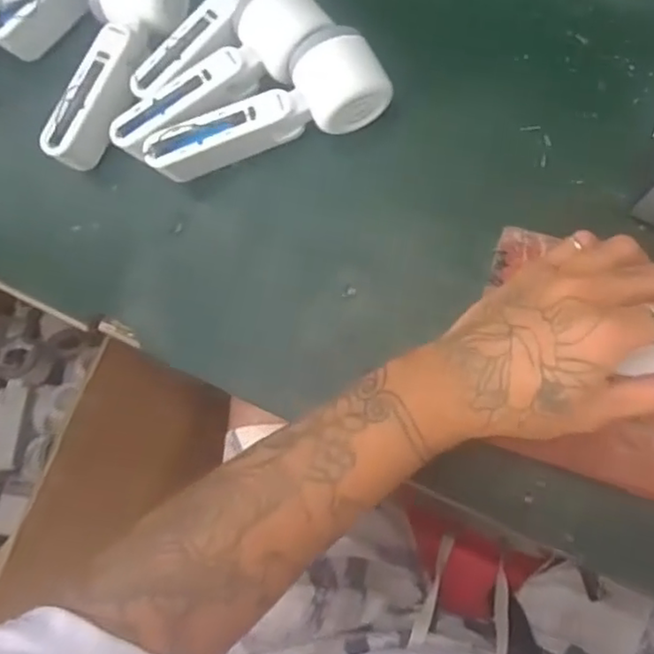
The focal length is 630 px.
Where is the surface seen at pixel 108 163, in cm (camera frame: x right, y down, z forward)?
(-15.6, -12.1, 47.2)

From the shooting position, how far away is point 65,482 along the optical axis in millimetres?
569

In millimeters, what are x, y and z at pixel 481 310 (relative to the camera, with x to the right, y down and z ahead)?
(86, -9, 345)

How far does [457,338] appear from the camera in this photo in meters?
0.343

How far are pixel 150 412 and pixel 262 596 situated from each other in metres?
0.303

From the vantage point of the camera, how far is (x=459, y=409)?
327 mm

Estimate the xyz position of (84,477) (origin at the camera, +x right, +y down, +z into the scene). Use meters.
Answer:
(-0.195, 0.119, 0.581)

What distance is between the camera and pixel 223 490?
1.134ft

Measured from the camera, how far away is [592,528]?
0.391 metres

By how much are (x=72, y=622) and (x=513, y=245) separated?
0.293 m

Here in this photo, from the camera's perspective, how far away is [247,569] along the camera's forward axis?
337 mm

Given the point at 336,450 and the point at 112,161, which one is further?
the point at 112,161

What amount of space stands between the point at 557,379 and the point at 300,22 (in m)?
0.294

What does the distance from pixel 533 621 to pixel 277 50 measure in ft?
1.681

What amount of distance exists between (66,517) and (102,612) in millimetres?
267

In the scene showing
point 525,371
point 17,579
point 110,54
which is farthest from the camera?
point 17,579

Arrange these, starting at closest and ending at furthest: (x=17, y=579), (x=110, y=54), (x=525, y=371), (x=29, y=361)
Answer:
(x=525, y=371) → (x=110, y=54) → (x=17, y=579) → (x=29, y=361)

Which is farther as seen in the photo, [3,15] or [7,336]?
[7,336]

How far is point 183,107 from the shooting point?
424 millimetres

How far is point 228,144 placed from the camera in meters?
0.423

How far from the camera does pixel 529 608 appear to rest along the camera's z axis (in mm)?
578

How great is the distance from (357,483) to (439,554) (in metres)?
0.342

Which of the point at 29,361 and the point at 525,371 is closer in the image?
the point at 525,371
